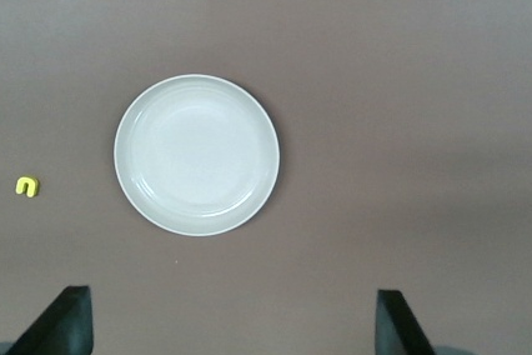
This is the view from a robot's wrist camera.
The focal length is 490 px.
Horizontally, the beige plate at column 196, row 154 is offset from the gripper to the left.
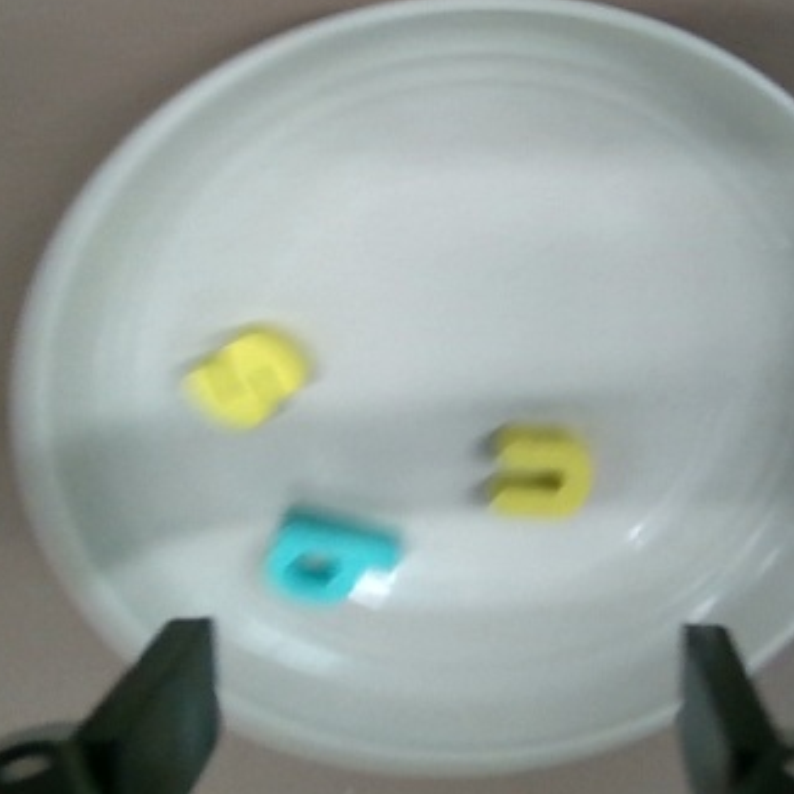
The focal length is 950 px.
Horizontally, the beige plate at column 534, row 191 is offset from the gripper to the right.
